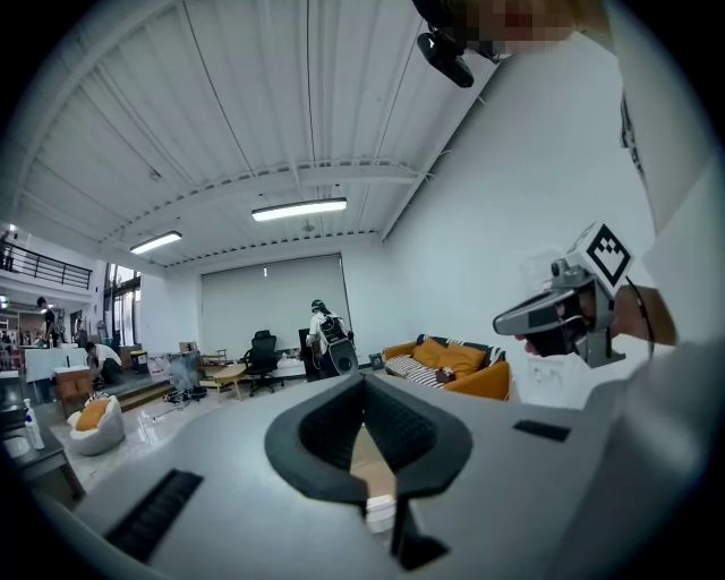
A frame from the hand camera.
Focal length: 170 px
estimated depth of the spot at pixel 259,366 - 2.92 metres
estimated depth of the spot at pixel 364,188 - 2.36 metres
estimated depth of the spot at pixel 290,210 - 1.95 metres
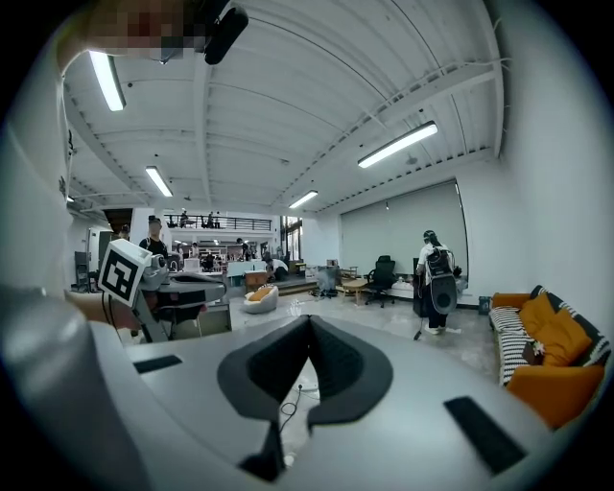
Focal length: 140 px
estimated depth of the spot at pixel 255,301 - 2.95 metres
estimated depth of the spot at pixel 241,216 - 8.92 metres
estimated depth of the spot at pixel 250,301 - 3.03 metres
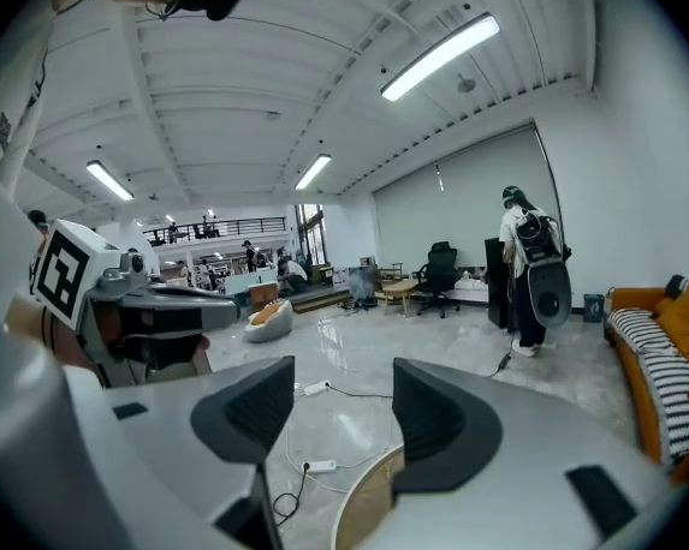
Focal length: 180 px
estimated depth of the spot at pixel 201,309 - 0.15 metres
estimated depth of the spot at pixel 214,120 - 1.48 metres
estimated depth of the spot at pixel 248,338 - 2.59 metres
